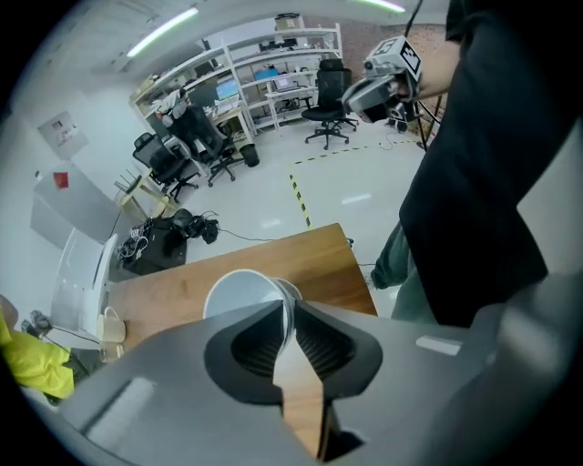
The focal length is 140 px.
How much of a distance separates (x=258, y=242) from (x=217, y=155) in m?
1.193

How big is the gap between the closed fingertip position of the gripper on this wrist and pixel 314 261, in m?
0.152

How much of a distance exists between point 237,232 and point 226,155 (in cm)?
164.1

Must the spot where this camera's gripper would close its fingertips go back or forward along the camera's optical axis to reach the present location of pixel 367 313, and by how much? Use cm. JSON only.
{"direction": "forward", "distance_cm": 8.4}

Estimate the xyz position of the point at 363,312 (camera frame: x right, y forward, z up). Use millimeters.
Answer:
(124, 196, -140)

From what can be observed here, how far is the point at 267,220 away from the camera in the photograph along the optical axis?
130.1 cm

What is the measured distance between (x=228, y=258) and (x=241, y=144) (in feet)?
7.853

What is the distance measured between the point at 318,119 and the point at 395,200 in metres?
1.350

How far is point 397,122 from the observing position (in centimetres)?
180.1

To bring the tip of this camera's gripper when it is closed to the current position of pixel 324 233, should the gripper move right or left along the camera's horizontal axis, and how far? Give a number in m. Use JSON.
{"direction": "right", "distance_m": 0.063}

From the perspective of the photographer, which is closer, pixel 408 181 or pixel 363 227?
pixel 363 227

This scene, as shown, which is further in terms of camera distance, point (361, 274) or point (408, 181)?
point (408, 181)

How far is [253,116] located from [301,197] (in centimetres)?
268.7

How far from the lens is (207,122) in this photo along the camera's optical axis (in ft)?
3.611

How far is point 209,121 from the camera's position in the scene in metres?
1.113

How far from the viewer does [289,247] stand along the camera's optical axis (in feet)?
0.923

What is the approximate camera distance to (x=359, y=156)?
1.600 meters

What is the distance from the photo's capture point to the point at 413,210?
17.6cm

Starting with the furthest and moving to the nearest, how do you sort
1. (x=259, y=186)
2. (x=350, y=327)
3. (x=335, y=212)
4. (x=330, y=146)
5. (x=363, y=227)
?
(x=330, y=146), (x=259, y=186), (x=335, y=212), (x=363, y=227), (x=350, y=327)

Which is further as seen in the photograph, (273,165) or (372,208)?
(273,165)

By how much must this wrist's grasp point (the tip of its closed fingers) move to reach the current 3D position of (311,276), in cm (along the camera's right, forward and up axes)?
(2.9, 13.4, -3.1)

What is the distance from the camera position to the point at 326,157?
1657 millimetres

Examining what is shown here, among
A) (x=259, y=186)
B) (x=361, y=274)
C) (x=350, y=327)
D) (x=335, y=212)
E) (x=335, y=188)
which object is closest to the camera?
(x=350, y=327)

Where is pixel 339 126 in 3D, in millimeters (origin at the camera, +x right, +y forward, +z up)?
(814, 1911, 1752)

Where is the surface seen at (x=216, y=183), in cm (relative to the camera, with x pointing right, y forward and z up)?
(-109.5, 180.6, 69.5)

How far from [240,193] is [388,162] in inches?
76.90

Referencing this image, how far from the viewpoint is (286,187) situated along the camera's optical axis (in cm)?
148.3
